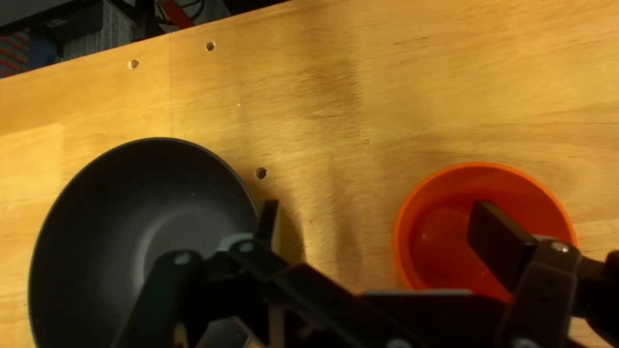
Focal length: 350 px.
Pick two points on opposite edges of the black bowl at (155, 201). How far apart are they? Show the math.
Actual span ≈ 16.4 cm
Edges: (29, 310), (219, 158)
Span in pixels = sqrt((219 - 29)^2 + (310 - 158)^2) = 243 px
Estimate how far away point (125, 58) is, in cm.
35.4
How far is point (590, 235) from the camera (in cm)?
23.2
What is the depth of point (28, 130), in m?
0.367
